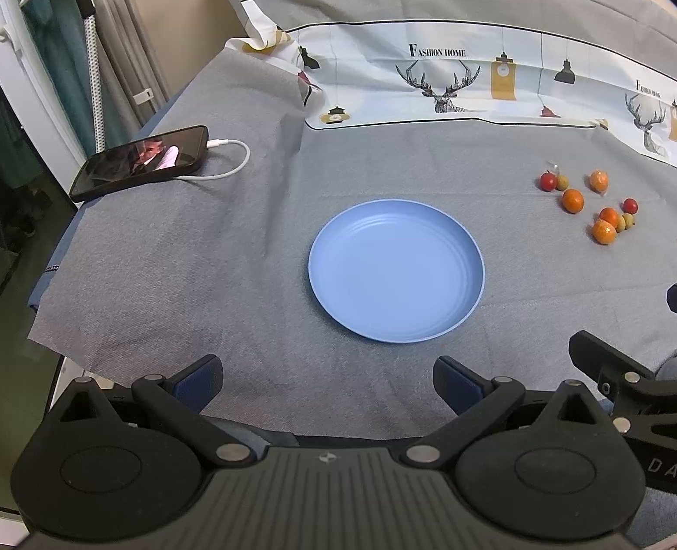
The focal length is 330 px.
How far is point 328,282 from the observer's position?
35.9cm

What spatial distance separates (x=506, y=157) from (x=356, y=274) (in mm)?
365

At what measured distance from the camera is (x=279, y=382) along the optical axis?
0.282m

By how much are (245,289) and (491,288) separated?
0.277 m

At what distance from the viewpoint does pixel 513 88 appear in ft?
1.878

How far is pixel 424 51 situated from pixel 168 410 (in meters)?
0.730

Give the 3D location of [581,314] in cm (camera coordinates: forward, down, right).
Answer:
(31.4, 4.7, 30.1)

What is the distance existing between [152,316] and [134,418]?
0.156 metres

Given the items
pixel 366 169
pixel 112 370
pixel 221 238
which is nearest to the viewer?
pixel 112 370

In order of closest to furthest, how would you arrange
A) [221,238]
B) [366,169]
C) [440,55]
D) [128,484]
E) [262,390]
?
[128,484], [262,390], [221,238], [366,169], [440,55]

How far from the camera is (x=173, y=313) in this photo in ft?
0.743

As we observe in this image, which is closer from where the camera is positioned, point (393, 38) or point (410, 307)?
point (410, 307)

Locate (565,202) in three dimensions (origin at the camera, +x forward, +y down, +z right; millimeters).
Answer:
(406, -114, 355)

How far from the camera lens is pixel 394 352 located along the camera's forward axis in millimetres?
318

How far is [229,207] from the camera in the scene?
1.049 ft

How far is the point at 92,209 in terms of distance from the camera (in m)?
0.239

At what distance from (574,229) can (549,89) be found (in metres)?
0.425

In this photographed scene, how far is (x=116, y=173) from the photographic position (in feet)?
0.863

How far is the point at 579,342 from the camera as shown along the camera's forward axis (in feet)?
0.384

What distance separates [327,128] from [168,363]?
512 millimetres

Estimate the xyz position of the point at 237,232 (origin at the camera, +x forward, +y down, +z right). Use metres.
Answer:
(0.325, -0.045, -0.106)

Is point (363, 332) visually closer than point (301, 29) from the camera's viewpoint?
Yes
